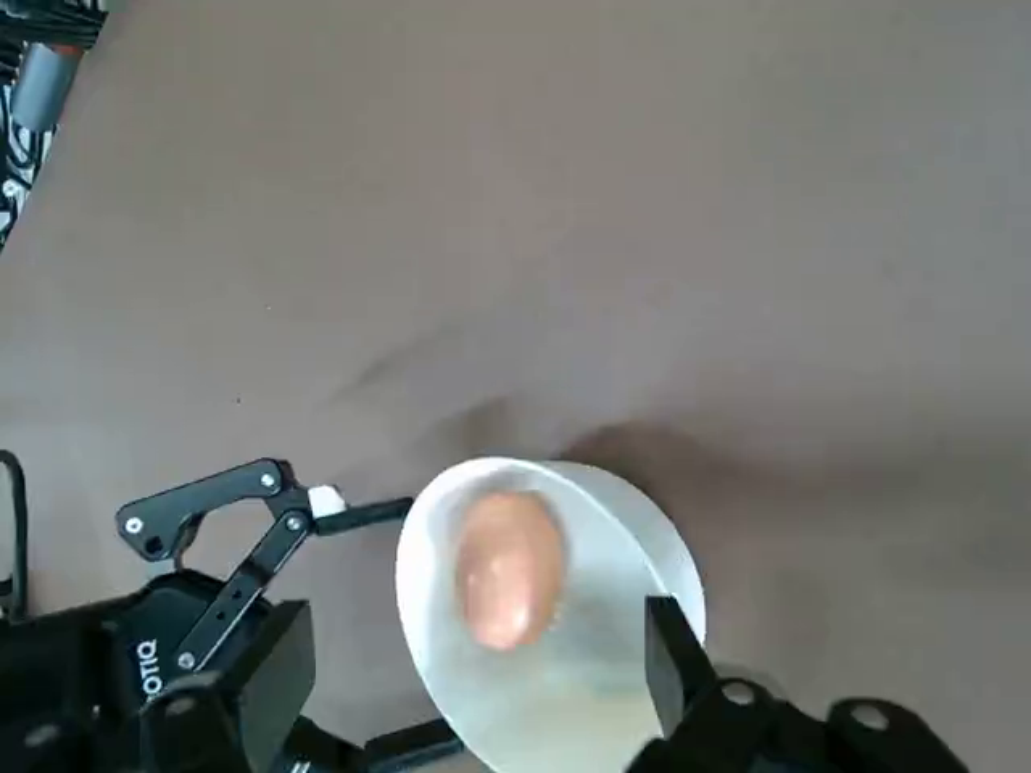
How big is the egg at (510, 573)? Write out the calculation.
Physical size ≈ 5.3 cm
Edges: (506, 649), (515, 493)
Apparent size = √((515 - 506)² + (649 - 493)²) = 156 px
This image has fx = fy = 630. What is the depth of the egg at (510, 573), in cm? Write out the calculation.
Distance = focal length × physical size / apparent size = 630 × 5.3 / 156 = 21.4 cm
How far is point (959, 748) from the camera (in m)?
0.167
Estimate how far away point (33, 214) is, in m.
0.591
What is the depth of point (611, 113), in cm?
21.5
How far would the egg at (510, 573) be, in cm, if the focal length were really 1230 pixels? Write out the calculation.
Distance = focal length × physical size / apparent size = 1230 × 5.3 / 156 = 41.8 cm
